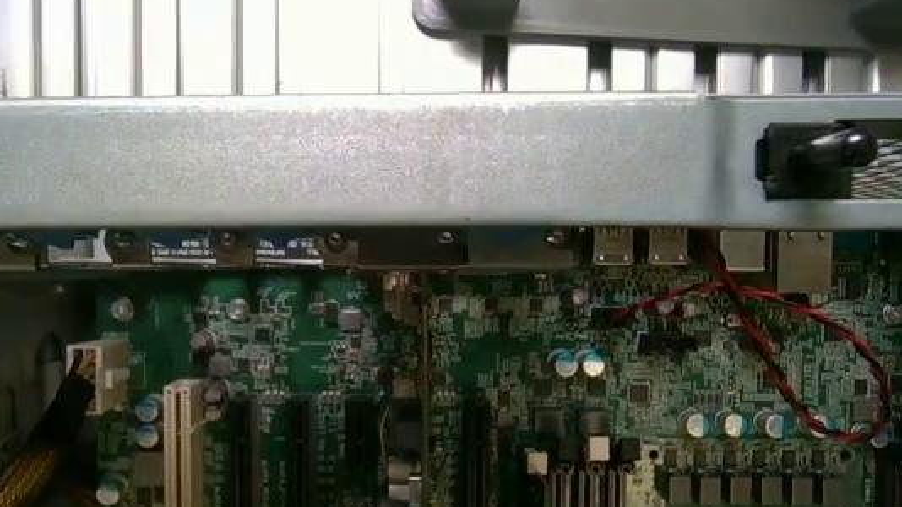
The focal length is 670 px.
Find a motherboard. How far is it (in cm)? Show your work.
Location: (313, 404)
Edge pixels: (98, 445), (874, 479)
Size in pixels = sqrt((874 - 98)^2 + (479 - 445)^2) = 777 px
Actual size: about 27.5 cm
Depth = focal length * actual size / size in pixels = 670 * 27.5 / 777 = 23.7 cm
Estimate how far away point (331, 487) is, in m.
0.238
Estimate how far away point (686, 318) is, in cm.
22.9
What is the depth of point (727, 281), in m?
0.217
